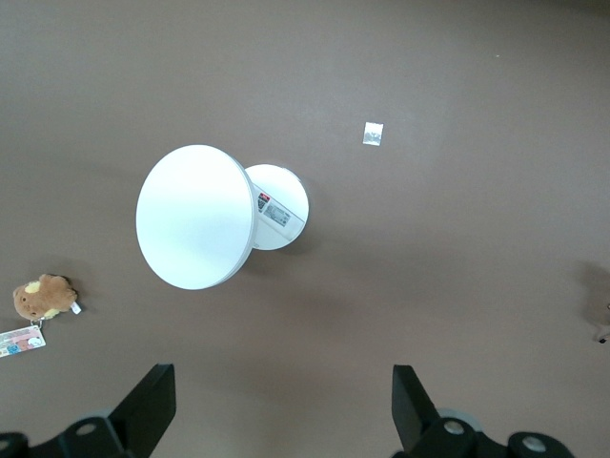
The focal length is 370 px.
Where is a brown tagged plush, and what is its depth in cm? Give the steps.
Position in the image: (43, 297)
Edge pixels: (36, 281), (53, 315)
Span in the image = √((53 - 36)² + (315 - 281)²) = 38 px
Actual span ≈ 5.7 cm
Distance = focal length × actual span / span in the image = 370 × 5.7 / 38 = 55.5 cm
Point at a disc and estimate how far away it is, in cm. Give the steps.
Position in the image: (195, 216)
Edge pixels: (181, 148), (245, 259)
Span in the image = √((245 - 181)² + (259 - 148)²) = 128 px
Actual span ≈ 10.2 cm
Distance = focal length × actual span / span in the image = 370 × 10.2 / 128 = 29.5 cm
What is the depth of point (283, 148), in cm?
52.3
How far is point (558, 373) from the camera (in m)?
0.574
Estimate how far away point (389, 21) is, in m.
0.488
